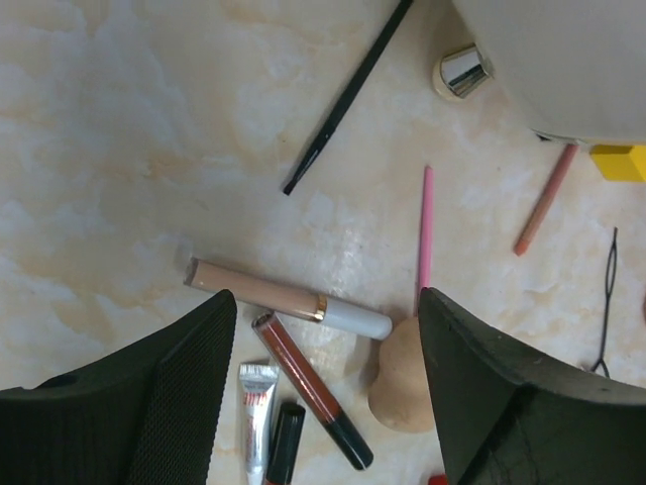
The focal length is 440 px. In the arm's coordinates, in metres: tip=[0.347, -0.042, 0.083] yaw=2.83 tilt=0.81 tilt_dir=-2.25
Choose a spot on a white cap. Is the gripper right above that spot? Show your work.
White cap: at (347, 317)
Spot straight below the gripper: (278, 266)
Error right in the picture ~ 0.032 m
Error up in the picture ~ -0.025 m
Picture right, in the arm's axes = (cos(yaw), sin(yaw)) = (cos(2.83), sin(2.83)) = (-0.952, 0.307)
Picture up, in the arm's axes = (-sin(yaw), cos(yaw)) = (-0.307, -0.952)
Move = error right * picture right + error up * picture up = 0.032 * (-0.952, 0.307) + (-0.025) * (-0.307, -0.952) = (-0.023, 0.034) m
New position = tip + move = (0.347, -0.042) + (-0.023, 0.034) = (0.324, -0.008) m
Distance to move = sqrt((-0.023)**2 + 0.034**2) = 0.041 m
Lined up (within 0.02 m)? 0.041 >= 0.02, so no
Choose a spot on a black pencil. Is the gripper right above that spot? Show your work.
Black pencil: at (378, 47)
Spot straight below the gripper: (278, 266)
Error right in the picture ~ 0.047 m
Error up in the picture ~ 0.103 m
Picture right, in the arm's axes = (cos(yaw), sin(yaw)) = (cos(2.83), sin(2.83)) = (-0.952, 0.307)
Picture up, in the arm's axes = (-sin(yaw), cos(yaw)) = (-0.307, -0.952)
Move = error right * picture right + error up * picture up = 0.047 * (-0.952, 0.307) + 0.103 * (-0.307, -0.952) = (-0.076, -0.084) m
New position = tip + move = (0.347, -0.042) + (-0.076, -0.084) = (0.271, -0.126) m
Distance to move = sqrt((-0.076)**2 + (-0.084)**2) = 0.113 m
Lined up (within 0.02 m)? 0.113 >= 0.02, so no
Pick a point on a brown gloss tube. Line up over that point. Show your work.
Brown gloss tube: at (294, 364)
Spot straight below the gripper: (278, 266)
Error right in the picture ~ 0.006 m
Error up in the picture ~ -0.047 m
Picture right, in the arm's axes = (cos(yaw), sin(yaw)) = (cos(2.83), sin(2.83)) = (-0.952, 0.307)
Picture up, in the arm's axes = (-sin(yaw), cos(yaw)) = (-0.307, -0.952)
Move = error right * picture right + error up * picture up = 0.006 * (-0.952, 0.307) + (-0.047) * (-0.307, -0.952) = (0.009, 0.047) m
New position = tip + move = (0.347, -0.042) + (0.009, 0.047) = (0.356, 0.005) m
Distance to move = sqrt(0.009**2 + 0.047**2) = 0.048 m
Already lined up (within 0.02 m)? 0.048 >= 0.02, so no
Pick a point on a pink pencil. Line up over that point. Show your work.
Pink pencil: at (425, 250)
Spot straight below the gripper: (278, 266)
Error right in the picture ~ 0.081 m
Error up in the picture ~ 0.004 m
Picture right, in the arm's axes = (cos(yaw), sin(yaw)) = (cos(2.83), sin(2.83)) = (-0.952, 0.307)
Picture up, in the arm's axes = (-sin(yaw), cos(yaw)) = (-0.307, -0.952)
Move = error right * picture right + error up * picture up = 0.081 * (-0.952, 0.307) + 0.004 * (-0.307, -0.952) = (-0.078, 0.021) m
New position = tip + move = (0.347, -0.042) + (-0.078, 0.021) = (0.269, -0.021) m
Distance to move = sqrt((-0.078)**2 + 0.021**2) = 0.081 m
Already lined up (within 0.02 m)? 0.081 >= 0.02, so no
